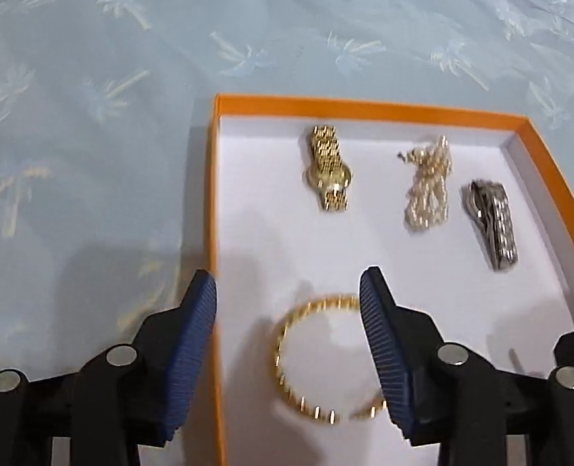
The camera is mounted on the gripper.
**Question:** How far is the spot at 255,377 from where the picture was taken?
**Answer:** Its depth is about 16.1 centimetres.

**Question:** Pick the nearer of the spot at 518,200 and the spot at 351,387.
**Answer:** Looks like the spot at 351,387.

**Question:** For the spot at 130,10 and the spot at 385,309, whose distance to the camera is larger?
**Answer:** My answer is the spot at 130,10.

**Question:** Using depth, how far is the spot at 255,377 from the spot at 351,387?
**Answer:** About 4.1 centimetres.

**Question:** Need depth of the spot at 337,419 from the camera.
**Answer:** Around 15.6 centimetres.

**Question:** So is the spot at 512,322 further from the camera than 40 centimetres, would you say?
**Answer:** No

